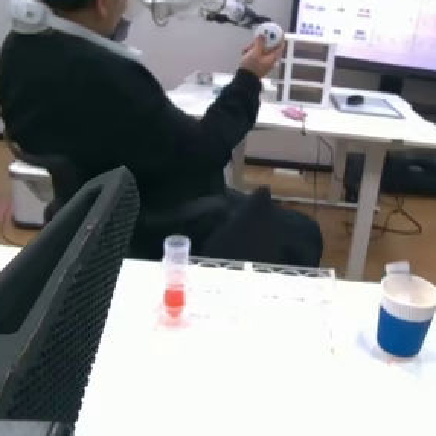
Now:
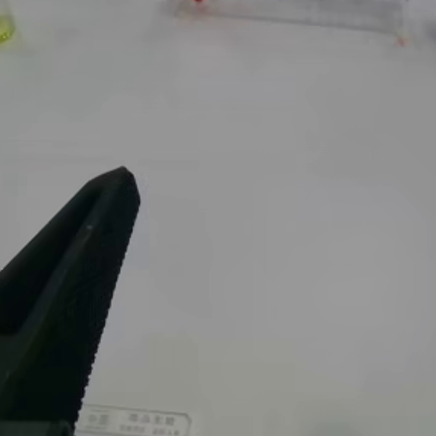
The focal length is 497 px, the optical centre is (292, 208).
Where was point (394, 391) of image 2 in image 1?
out of view
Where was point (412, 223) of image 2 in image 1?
out of view
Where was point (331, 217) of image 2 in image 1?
out of view
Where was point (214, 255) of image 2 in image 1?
out of view
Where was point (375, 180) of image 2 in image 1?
out of view
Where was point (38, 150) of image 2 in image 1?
out of view
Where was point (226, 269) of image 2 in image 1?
out of view
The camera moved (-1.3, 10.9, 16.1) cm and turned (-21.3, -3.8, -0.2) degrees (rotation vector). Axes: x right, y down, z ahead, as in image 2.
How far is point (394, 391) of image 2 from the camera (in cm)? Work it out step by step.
Match in image 1: out of view, so can't triangulate
Depth by eye: about 23.6 cm
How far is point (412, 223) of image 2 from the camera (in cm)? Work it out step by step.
Match in image 1: out of view, so can't triangulate
Depth by eye: about 31.8 cm
